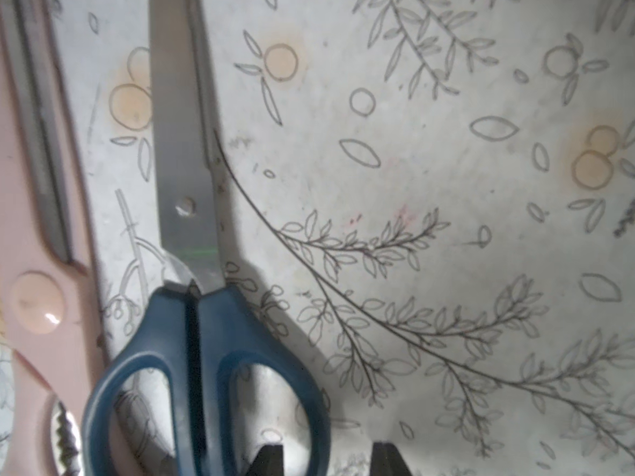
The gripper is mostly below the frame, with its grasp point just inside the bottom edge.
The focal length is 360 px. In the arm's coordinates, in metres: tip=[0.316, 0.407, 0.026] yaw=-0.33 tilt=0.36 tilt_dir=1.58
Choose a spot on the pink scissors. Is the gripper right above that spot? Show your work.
Pink scissors: pixel (36, 193)
Where the gripper would land: (330, 450)
Gap right in the picture ≈ -0.081 m
Gap up in the picture ≈ 0.065 m
Picture right, in the arm's axes = (cos(yaw), sin(yaw)) = (cos(-0.33), sin(-0.33)) = (0.946, -0.324)
Picture up, in the arm's axes = (-sin(yaw), cos(yaw)) = (0.324, 0.946)
Move = gap right · picture right + gap up · picture up = -0.081 · (0.946, -0.324) + 0.065 · (0.324, 0.946) = (-0.056, 0.088) m
Target = tip + move = (0.316, 0.407) + (-0.056, 0.088) = (0.260, 0.495) m
Distance to move = √((-0.056)² + 0.088²) = 0.104 m
Lined up (within 0.02 m)? 0.104 ≥ 0.02, so no
